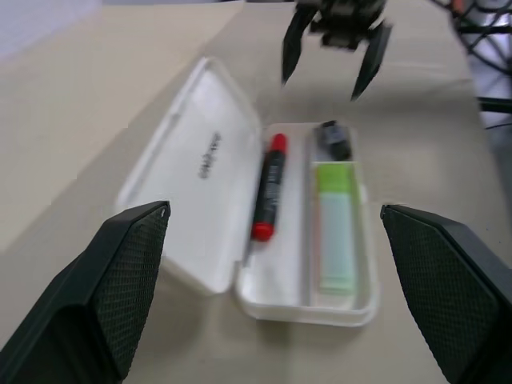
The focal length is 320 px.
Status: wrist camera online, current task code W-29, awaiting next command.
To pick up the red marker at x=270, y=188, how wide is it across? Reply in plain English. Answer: Width-wise, the red marker at x=270, y=188 comes in at 1.7 centimetres.
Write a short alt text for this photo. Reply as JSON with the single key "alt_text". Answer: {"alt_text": "A white box on a table holding a black marker with red ends and a few other small items, seen between two dark gripper fingers."}
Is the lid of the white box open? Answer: Yes, it is open.
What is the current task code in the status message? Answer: W-29
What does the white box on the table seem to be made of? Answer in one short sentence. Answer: It seems to be made of plastic.
